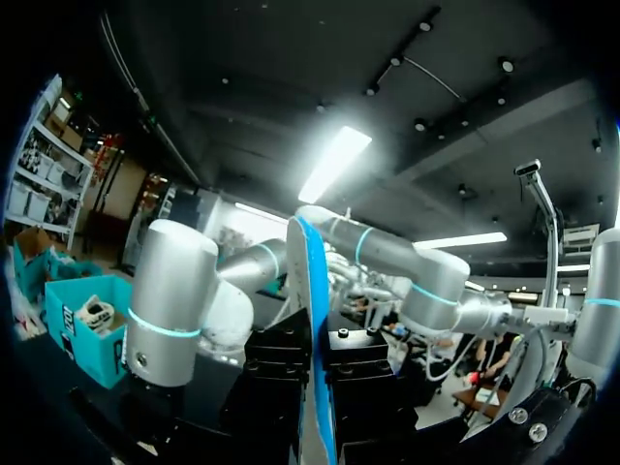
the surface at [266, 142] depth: 2774 millimetres.
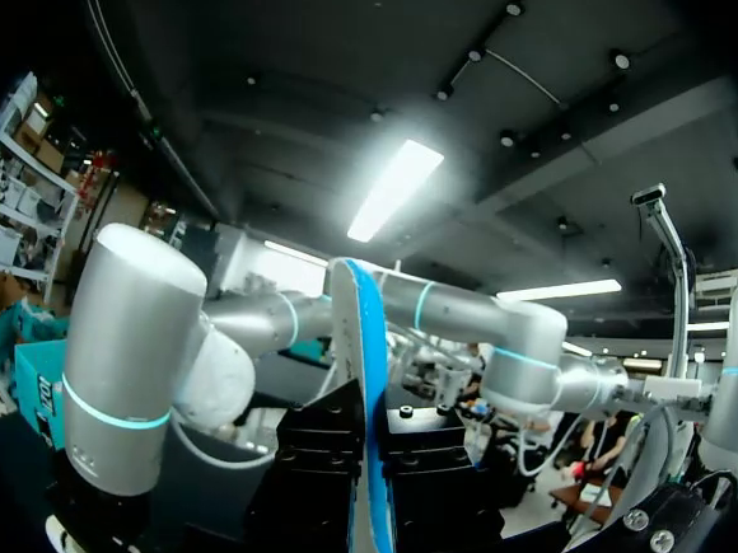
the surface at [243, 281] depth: 4214 millimetres.
